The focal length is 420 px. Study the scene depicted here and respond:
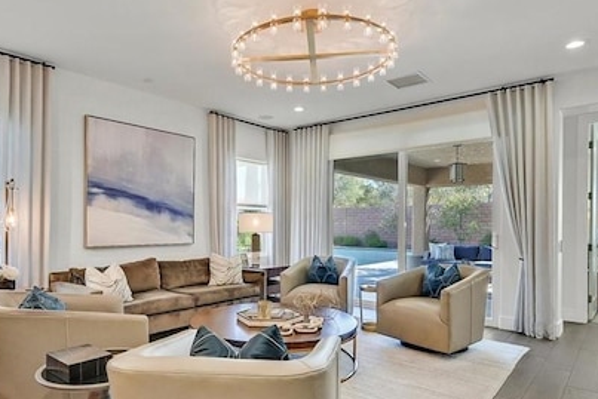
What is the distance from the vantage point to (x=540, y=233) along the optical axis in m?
4.55

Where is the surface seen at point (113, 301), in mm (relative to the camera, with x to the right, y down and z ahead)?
(-1379, 762, 2967)

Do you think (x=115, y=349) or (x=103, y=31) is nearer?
(x=115, y=349)

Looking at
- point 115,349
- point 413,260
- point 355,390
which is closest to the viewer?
point 115,349

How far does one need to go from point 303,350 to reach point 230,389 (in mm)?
1557

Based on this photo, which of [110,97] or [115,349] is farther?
[110,97]

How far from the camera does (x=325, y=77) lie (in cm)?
441

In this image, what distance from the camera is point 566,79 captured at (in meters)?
4.61

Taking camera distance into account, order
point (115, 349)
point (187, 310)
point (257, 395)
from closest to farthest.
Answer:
point (257, 395) < point (115, 349) < point (187, 310)

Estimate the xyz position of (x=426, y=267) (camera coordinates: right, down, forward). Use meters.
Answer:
(1.36, 0.74, 4.53)

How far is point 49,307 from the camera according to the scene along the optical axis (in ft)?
7.70

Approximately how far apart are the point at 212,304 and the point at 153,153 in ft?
6.46

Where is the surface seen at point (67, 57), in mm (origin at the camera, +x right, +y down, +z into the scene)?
(-2195, -1337, 3914)

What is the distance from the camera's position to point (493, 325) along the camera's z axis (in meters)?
4.94

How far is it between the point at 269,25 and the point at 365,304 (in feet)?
14.5

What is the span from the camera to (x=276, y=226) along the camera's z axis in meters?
6.77

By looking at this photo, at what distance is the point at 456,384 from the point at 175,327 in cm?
271

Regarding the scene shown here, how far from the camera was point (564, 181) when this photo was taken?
5446mm

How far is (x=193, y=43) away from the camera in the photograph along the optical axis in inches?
143

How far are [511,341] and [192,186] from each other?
4093 mm

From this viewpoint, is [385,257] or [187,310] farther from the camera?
[385,257]

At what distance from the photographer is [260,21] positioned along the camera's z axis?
3.23 meters

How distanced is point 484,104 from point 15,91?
4.99 metres
